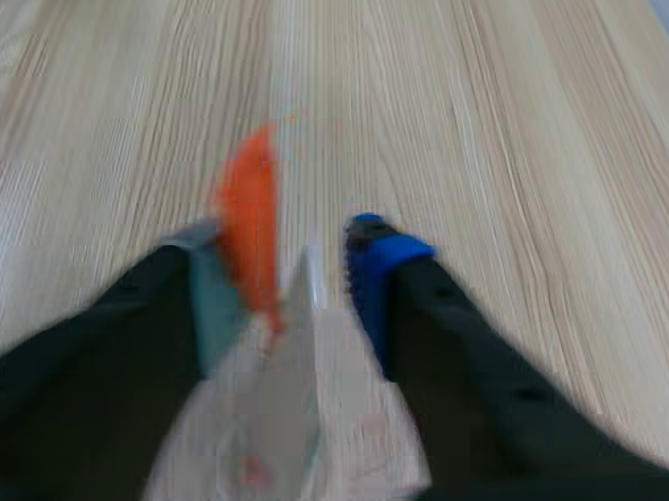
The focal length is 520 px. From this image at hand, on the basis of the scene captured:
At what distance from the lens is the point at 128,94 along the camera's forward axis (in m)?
0.344

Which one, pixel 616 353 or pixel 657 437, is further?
pixel 616 353

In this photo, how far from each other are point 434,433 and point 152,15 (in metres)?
0.395

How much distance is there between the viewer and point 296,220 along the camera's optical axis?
31.7cm

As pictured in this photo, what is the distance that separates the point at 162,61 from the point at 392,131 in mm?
171

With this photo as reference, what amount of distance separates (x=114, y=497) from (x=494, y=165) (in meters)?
0.339

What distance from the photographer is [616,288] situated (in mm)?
331

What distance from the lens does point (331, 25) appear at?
413mm

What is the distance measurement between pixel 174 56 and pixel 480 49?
9.89 inches

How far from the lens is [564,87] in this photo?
1.392ft

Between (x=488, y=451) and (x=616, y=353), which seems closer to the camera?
(x=488, y=451)

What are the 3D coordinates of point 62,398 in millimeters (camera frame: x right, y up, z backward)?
(-34, -18, -65)

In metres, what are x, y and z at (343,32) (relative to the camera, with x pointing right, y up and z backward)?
(0.008, 0.178, -0.411)

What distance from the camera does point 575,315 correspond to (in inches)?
12.47

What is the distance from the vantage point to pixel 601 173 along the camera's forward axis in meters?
0.382

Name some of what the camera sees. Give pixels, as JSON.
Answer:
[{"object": "orange tag", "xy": [251, 224]}]

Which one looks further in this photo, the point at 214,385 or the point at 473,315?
the point at 214,385

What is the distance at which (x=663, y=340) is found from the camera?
1.043ft
